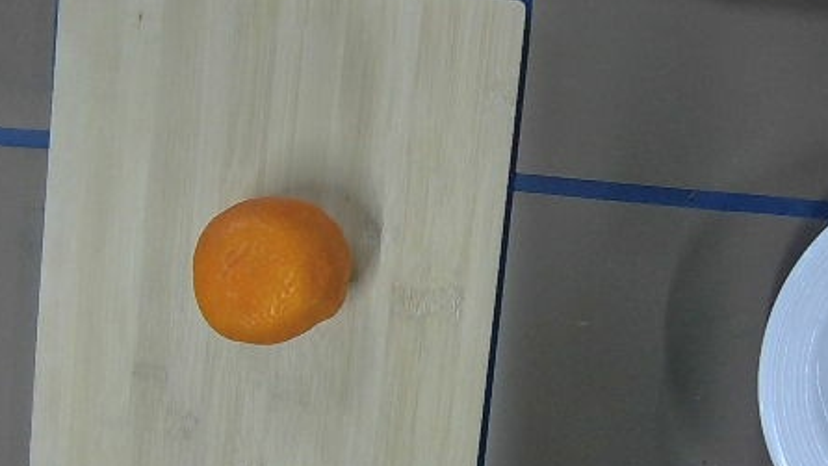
estimated width of the orange at (271,270)	77 mm.
sensor-to-orange at (271,270) distance	406 mm.
